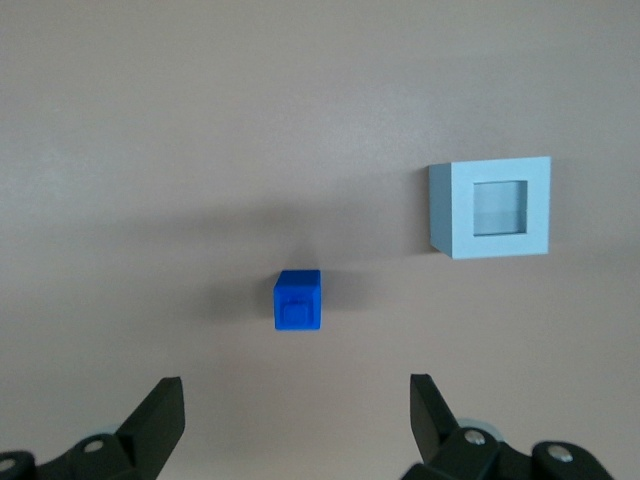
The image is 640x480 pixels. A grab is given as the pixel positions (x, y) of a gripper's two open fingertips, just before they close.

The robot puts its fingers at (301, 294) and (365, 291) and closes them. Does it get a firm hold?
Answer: No

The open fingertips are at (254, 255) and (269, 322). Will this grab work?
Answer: No

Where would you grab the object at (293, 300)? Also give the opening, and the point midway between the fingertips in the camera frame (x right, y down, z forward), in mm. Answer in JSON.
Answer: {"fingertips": [[266, 301], [330, 301]], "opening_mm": 66, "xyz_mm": [-27, 63, 398]}

